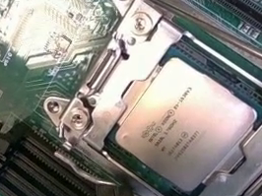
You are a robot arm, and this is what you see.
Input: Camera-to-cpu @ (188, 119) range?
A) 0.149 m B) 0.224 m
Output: A
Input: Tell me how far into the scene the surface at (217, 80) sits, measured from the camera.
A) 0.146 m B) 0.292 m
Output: A
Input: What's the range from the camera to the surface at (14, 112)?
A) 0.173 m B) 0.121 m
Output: A
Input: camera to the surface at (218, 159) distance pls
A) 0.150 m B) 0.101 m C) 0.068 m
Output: A
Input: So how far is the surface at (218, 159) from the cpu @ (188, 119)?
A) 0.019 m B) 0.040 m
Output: A
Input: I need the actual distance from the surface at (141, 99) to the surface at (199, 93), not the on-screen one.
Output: 0.022 m
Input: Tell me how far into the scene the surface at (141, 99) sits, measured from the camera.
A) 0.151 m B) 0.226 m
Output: A
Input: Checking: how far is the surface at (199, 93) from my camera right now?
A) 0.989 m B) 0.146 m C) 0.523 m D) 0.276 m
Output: B
